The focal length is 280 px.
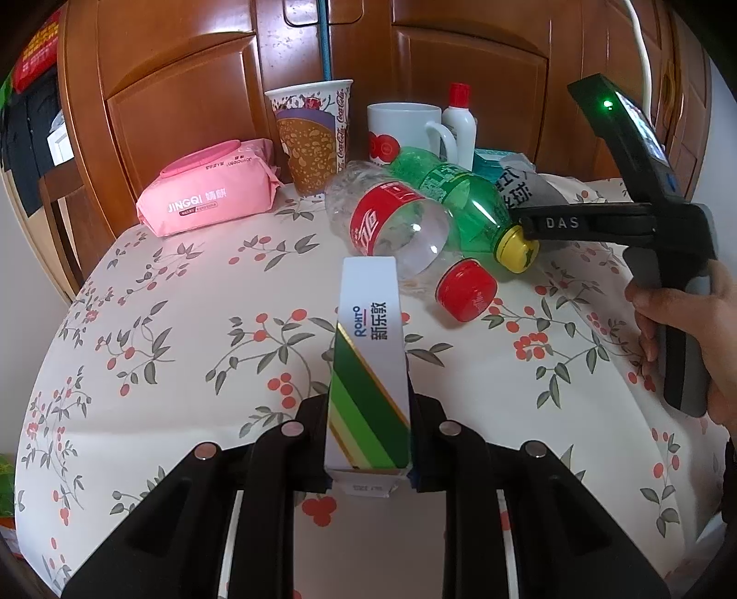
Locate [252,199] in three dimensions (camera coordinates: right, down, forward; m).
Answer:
(-0.115, -0.110, 0.261)

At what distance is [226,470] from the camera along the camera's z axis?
0.06 m

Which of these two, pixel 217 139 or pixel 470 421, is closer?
pixel 470 421

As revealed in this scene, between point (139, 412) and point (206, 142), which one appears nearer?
point (139, 412)

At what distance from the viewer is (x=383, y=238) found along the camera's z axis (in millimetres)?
163

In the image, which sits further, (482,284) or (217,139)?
(217,139)

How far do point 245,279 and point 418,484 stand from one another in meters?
0.19

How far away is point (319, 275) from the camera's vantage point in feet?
0.68

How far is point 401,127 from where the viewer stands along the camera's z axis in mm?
239

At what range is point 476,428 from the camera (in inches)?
4.82

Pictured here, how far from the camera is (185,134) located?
258 mm

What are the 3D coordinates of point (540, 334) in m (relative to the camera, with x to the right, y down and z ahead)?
(0.113, 0.018, 0.157)

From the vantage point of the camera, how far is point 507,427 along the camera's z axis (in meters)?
0.12

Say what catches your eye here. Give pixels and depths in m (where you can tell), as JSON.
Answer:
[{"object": "clear cola bottle", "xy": [391, 226]}, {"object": "paper cola cup", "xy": [313, 138], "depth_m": 0.233}, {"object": "pink wipes pack", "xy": [212, 197], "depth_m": 0.247}, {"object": "red cap", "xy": [467, 290], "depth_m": 0.137}, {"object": "white mug", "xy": [405, 133], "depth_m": 0.243}, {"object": "flowered tablecloth", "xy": [184, 345], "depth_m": 0.165}]

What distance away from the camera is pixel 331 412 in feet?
0.23

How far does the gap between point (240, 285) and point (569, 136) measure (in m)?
0.52

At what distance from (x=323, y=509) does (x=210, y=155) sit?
316 mm

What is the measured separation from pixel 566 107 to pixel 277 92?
424 mm
